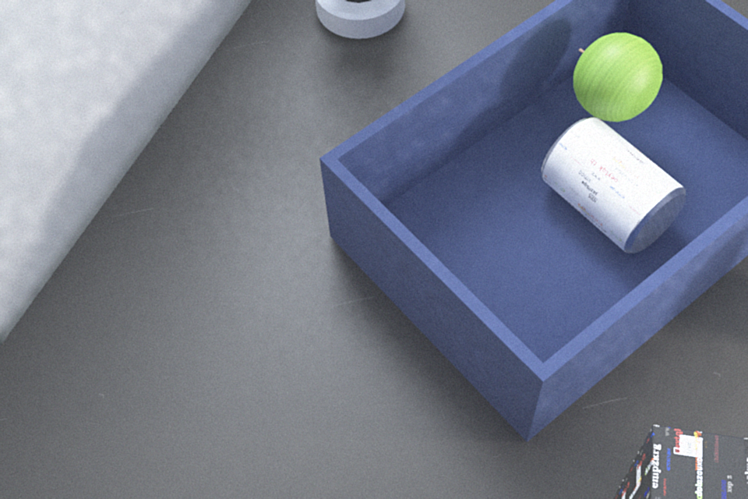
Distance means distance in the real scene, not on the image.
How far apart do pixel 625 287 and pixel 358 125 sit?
0.30 m

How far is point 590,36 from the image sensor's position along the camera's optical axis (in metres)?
0.97

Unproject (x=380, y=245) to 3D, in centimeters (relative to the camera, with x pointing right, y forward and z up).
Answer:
(0.5, 81.8, 0.4)

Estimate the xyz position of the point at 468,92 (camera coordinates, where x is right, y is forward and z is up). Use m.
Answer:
(0.084, 0.886, 0.140)

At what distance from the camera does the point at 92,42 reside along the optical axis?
85.3cm

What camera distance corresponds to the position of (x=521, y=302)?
87.1cm

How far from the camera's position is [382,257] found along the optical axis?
0.83 metres

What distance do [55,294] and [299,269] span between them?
0.723ft

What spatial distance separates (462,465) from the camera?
800 millimetres

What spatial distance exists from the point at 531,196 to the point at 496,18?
232mm

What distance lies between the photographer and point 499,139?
0.96 meters

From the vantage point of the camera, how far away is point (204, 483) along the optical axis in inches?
31.50

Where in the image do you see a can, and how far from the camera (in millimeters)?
(612,184), 851 millimeters

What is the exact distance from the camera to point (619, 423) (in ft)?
2.67

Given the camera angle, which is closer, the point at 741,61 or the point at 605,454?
the point at 605,454

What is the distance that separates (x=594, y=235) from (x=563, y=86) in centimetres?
17.6

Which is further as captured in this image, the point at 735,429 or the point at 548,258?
the point at 548,258

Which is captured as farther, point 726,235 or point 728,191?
point 728,191
